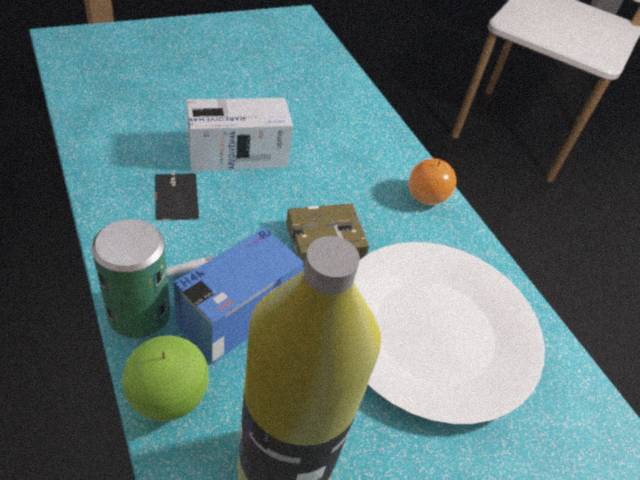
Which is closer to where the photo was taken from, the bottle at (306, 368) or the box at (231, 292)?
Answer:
the bottle
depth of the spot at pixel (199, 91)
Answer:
936 millimeters
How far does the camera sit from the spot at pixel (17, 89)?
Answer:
2108 millimeters
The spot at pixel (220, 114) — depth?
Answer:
785 millimeters
